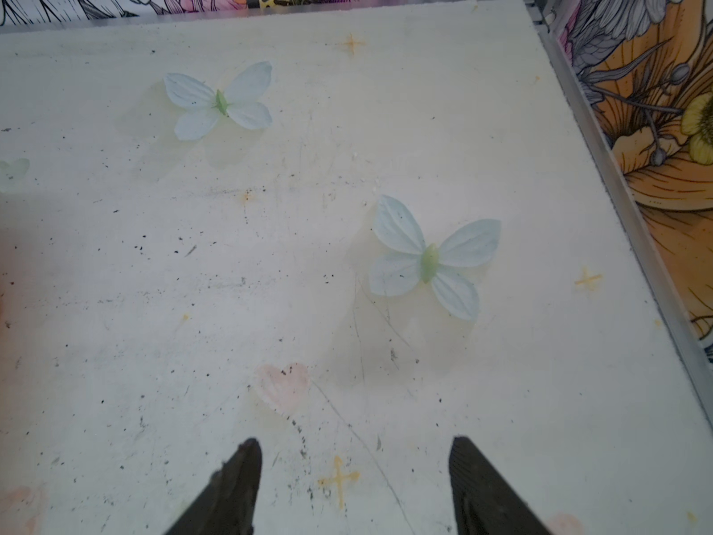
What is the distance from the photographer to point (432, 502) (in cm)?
17.9

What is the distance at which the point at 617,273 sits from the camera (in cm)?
23.4

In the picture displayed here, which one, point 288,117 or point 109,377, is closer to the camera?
point 109,377

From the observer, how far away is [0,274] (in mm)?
226

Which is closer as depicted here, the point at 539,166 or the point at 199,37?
the point at 539,166

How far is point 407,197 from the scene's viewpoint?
0.840ft

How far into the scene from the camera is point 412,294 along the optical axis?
0.740ft

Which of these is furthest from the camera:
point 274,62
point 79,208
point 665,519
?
point 274,62

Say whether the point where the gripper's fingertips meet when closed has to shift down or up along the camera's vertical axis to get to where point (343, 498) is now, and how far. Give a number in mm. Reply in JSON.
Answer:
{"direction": "down", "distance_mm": 79}

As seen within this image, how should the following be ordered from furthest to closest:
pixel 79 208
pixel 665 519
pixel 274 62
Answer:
pixel 274 62
pixel 79 208
pixel 665 519

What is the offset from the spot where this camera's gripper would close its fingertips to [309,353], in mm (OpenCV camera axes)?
(-32, 3, 117)

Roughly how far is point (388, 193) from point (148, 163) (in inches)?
8.29

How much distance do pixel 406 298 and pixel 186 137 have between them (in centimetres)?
23.8

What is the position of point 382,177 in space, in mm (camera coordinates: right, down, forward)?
(23, -72, 263)

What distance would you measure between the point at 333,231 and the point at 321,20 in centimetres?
23.9

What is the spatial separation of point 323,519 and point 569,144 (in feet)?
1.12

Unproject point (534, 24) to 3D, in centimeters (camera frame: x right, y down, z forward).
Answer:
(19.2, -24.4, 33.4)

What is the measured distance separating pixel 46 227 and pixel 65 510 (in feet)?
0.64

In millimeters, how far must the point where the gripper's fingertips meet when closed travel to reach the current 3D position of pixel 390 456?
114

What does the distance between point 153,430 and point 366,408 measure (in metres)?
0.14

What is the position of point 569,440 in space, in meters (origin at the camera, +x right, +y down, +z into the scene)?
(0.140, 0.106, 0.192)

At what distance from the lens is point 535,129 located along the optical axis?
0.28 m

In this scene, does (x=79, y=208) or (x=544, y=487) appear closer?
(x=544, y=487)

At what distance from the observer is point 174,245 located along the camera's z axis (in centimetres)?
23.7

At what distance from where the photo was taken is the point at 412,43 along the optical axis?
0.32 m

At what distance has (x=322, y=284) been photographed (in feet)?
0.75

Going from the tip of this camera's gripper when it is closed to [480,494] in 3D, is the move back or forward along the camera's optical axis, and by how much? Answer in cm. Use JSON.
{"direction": "back", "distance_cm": 2.3}
